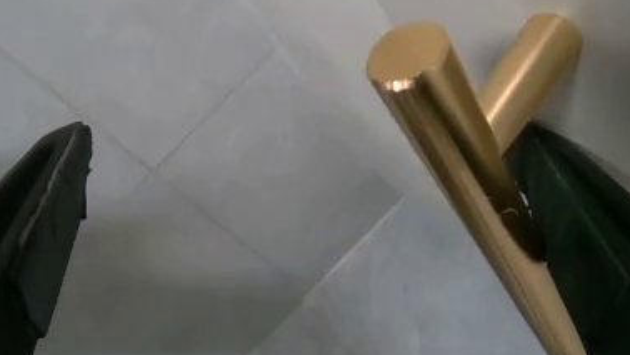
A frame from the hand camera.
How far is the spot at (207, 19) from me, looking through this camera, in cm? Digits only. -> 56.9
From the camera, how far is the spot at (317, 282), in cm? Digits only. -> 87.7
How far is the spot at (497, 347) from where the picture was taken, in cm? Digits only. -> 70.9
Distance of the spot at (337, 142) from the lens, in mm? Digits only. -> 747
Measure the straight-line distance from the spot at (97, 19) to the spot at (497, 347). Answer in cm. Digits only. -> 59.9
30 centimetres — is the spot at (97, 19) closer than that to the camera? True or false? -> false
